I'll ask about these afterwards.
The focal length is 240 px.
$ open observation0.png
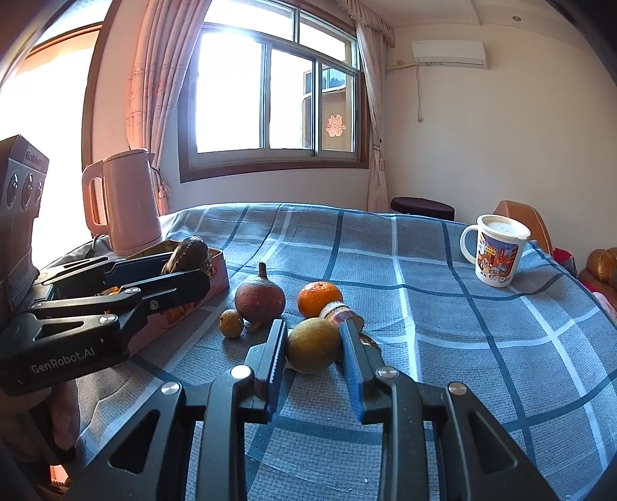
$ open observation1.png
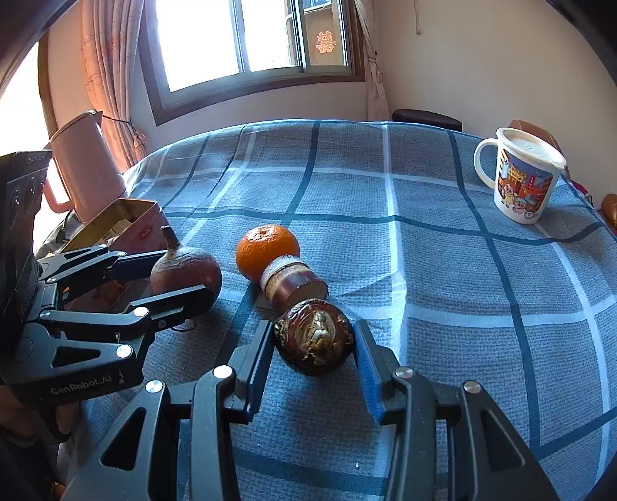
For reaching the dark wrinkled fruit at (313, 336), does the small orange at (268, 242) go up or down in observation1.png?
down
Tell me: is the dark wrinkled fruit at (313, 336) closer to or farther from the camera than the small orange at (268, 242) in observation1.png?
closer
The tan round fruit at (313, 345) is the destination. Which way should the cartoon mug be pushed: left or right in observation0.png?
left
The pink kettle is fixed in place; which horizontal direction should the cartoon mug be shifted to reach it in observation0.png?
left
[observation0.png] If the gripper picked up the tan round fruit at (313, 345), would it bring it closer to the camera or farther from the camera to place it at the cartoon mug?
farther
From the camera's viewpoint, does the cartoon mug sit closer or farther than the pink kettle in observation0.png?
closer
